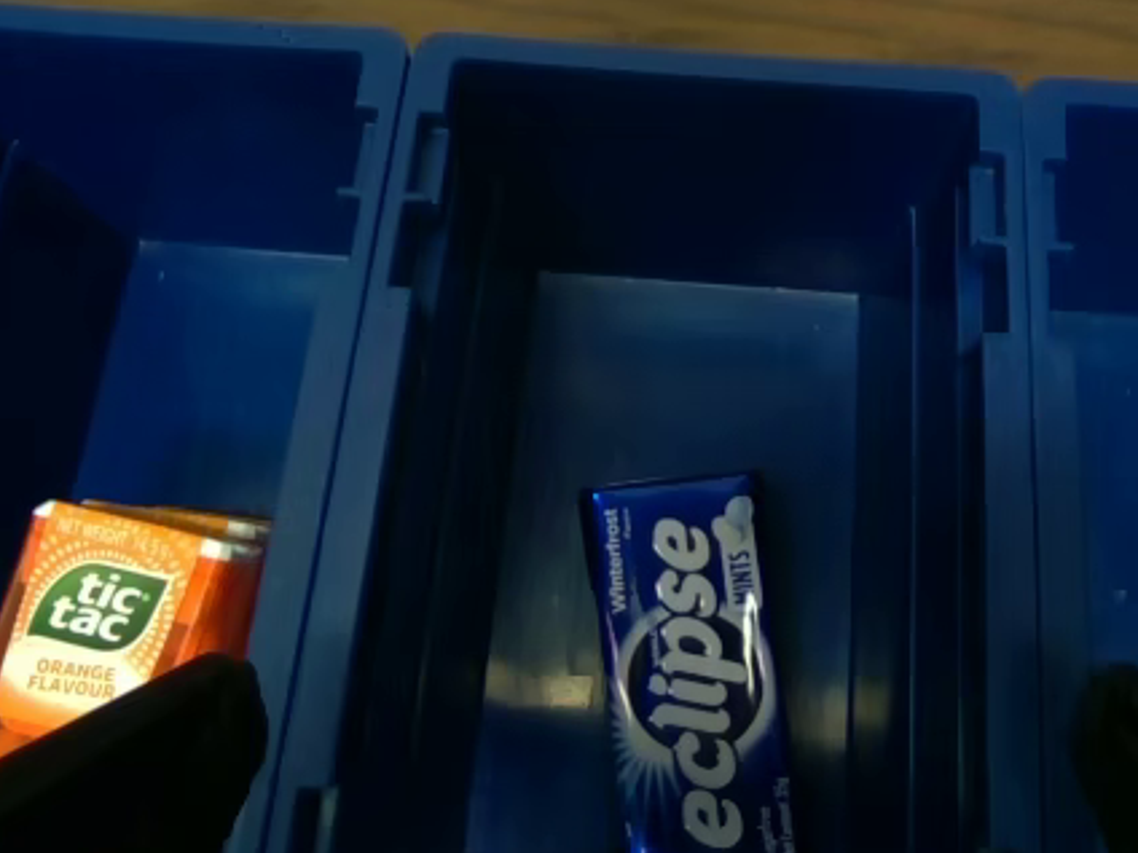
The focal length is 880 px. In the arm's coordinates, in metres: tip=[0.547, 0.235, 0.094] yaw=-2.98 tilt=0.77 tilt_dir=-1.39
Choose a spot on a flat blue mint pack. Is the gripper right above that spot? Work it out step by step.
Flat blue mint pack: at (693, 655)
Going straight down, the gripper lands at: (679, 656)
Offset right in the image: about 0.002 m
Offset up in the image: about 0.001 m
Image right, in the arm's axes = (cos(yaw), sin(yaw)) = (cos(-2.98), sin(-2.98)) = (-0.987, -0.161)
Image up, in the arm's axes = (-sin(yaw), cos(yaw)) = (0.161, -0.987)
Move = offset right * image right + offset up * image up = 0.002 * (-0.987, -0.161) + 0.001 * (0.161, -0.987) = (-0.002, -0.001) m
New position = tip + move = (0.547, 0.235) + (-0.002, -0.001) = (0.545, 0.234) m
Length of the move = sqrt((-0.002)^2 + (-0.001)^2) = 0.002 m
Lined up (within 0.02 m)? 0.002 < 0.02, so yes
